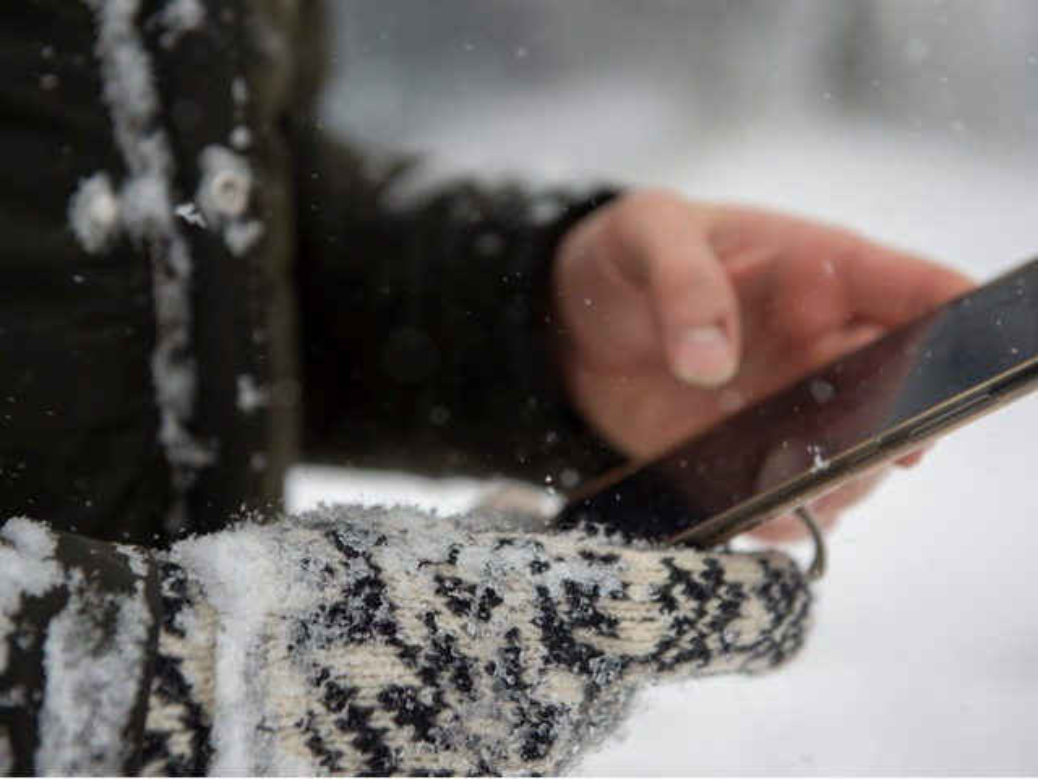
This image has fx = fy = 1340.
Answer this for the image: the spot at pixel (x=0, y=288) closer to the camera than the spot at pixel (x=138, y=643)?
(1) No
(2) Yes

(1) No

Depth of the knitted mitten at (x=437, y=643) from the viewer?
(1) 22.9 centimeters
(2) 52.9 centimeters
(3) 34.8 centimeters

(3) 34.8 centimeters

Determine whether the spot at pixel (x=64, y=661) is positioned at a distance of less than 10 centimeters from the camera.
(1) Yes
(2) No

(2) No

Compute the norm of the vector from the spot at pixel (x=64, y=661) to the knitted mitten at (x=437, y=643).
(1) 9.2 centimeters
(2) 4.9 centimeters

(1) 9.2 centimeters

